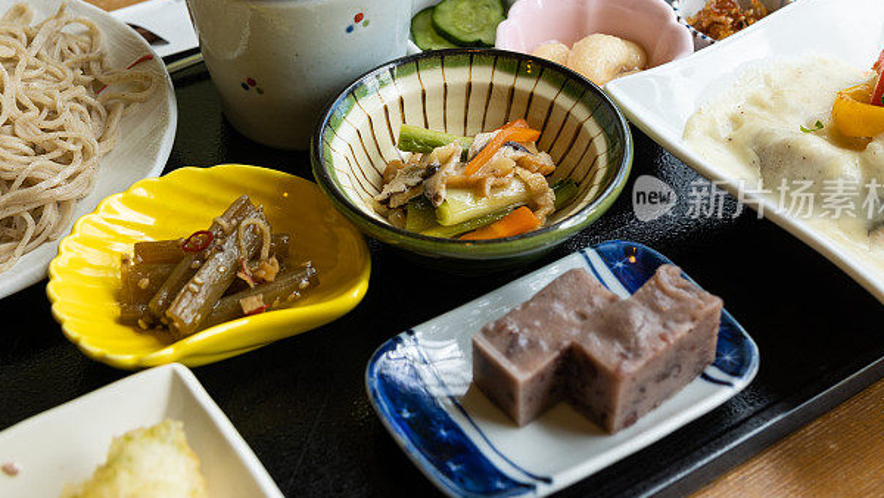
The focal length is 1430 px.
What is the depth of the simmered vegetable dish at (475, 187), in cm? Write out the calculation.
Edge pixels: (373, 198), (576, 186)
True size ~ 7.2 cm
Apparent size = sqrt((576 - 373)**2 + (198 - 186)**2) = 203 px
Depth = focal length * true size / apparent size = 1430 * 7.2 / 203 = 50.7 cm
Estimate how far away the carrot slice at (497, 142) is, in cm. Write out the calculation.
Edge pixels: (463, 173), (539, 131)
True size ~ 3.1 cm
Apparent size = sqrt((539 - 463)**2 + (173 - 131)**2) = 87 px
Depth = focal length * true size / apparent size = 1430 * 3.1 / 87 = 51.0 cm
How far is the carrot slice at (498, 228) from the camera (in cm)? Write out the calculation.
Edge pixels: (460, 240), (536, 214)
True size ~ 2.8 cm
Apparent size = sqrt((536 - 460)**2 + (240 - 214)**2) = 80 px
Depth = focal length * true size / apparent size = 1430 * 2.8 / 80 = 50.0 cm
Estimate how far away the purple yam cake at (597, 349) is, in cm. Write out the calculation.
Edge pixels: (502, 412), (696, 283)
True size ~ 7.2 cm
Apparent size = sqrt((696 - 502)**2 + (412 - 283)**2) = 233 px
Depth = focal length * true size / apparent size = 1430 * 7.2 / 233 = 44.2 cm
